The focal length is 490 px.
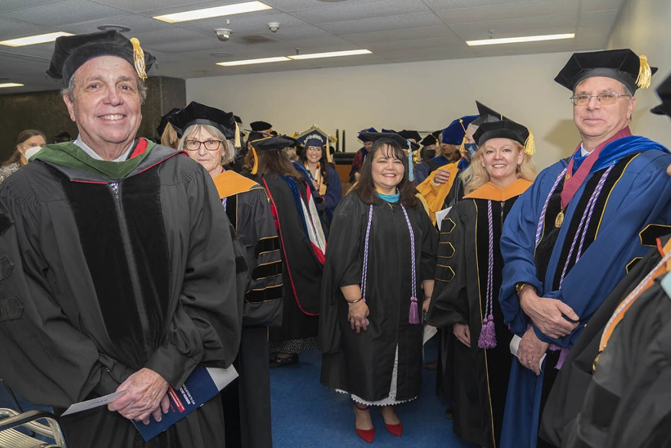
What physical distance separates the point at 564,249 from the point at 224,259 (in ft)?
3.97

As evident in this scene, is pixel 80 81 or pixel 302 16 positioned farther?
pixel 302 16

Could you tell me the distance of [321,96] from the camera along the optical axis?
1024cm

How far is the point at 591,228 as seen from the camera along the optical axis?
171cm

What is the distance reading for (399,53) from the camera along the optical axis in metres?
8.41

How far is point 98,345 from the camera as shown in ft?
4.70

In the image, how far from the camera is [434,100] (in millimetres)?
9213

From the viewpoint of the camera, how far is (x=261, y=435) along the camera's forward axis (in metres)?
2.12

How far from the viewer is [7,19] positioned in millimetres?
5881

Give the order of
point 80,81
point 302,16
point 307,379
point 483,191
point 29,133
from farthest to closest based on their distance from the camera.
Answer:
point 302,16 > point 29,133 > point 307,379 > point 483,191 > point 80,81

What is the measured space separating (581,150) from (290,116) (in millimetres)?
9186

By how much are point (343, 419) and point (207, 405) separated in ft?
5.24

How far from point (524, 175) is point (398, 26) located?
453 cm

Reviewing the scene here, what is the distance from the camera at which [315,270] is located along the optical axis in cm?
375

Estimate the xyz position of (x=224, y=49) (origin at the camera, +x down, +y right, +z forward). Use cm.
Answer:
(-287, -183, 801)

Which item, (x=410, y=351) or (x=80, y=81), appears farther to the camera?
(x=410, y=351)

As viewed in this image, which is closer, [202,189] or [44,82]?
[202,189]

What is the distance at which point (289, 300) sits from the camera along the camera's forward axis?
363 cm

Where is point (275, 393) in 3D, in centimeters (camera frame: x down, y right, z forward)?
(117, -42, 337)

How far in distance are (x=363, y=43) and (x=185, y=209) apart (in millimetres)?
6711

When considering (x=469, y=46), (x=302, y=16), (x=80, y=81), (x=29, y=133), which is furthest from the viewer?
(x=469, y=46)

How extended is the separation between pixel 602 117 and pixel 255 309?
5.18ft

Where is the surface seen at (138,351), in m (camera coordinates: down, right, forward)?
(0.38, -0.60, 1.47)
